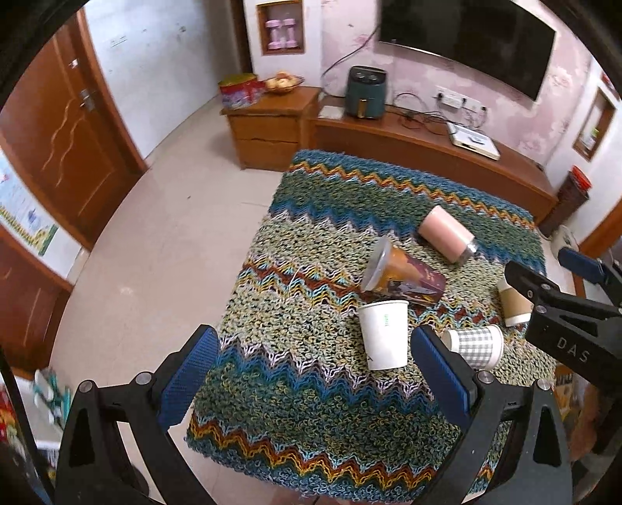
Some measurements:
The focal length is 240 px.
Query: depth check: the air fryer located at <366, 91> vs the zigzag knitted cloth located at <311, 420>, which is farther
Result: The air fryer
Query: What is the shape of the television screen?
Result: Rectangular
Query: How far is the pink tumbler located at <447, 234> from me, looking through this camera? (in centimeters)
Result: 35.3 centimeters
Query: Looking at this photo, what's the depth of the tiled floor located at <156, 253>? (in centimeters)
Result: 119.8 centimeters
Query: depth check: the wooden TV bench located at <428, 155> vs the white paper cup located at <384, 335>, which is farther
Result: The wooden TV bench
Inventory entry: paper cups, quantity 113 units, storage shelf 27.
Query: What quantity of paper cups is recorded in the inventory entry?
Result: 113 units
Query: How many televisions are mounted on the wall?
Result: There is one television mounted on the wall.
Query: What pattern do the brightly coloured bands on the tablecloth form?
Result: The brightly coloured bands form a zigzag pattern.
